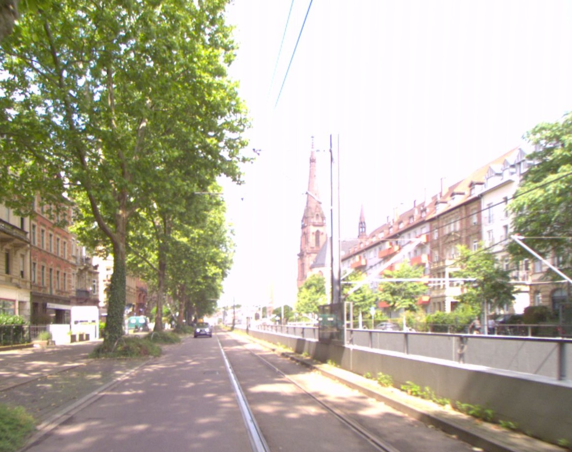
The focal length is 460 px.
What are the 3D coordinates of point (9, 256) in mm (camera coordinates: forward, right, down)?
(33951, -21962, 2054)

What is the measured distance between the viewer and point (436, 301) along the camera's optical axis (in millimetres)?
61505

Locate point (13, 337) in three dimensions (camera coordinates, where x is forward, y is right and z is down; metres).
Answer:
(20.86, -13.79, 5.38)

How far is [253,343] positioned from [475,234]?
35658 mm

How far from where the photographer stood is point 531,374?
1747 cm

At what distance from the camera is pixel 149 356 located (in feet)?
61.8

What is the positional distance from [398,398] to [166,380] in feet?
21.7

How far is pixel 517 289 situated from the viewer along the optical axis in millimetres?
38778

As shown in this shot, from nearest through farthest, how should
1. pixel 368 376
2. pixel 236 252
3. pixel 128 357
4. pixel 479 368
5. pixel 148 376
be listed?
pixel 368 376 < pixel 148 376 < pixel 128 357 < pixel 479 368 < pixel 236 252

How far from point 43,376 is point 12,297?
2563cm

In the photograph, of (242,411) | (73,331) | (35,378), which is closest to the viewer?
(242,411)

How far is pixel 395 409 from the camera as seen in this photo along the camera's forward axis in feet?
25.1

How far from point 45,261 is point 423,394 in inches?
1669

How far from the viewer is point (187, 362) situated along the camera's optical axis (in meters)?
17.6

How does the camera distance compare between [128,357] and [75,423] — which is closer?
[75,423]

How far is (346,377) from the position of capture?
11.7m

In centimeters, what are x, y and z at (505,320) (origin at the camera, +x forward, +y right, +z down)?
(4151, 1816, 819)

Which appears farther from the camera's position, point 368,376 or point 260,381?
point 260,381

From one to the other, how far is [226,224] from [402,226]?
2997cm

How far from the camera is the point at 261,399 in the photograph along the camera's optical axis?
905 centimetres

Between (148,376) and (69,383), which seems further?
(148,376)

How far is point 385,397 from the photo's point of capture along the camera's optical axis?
28.6ft

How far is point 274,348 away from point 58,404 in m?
16.2
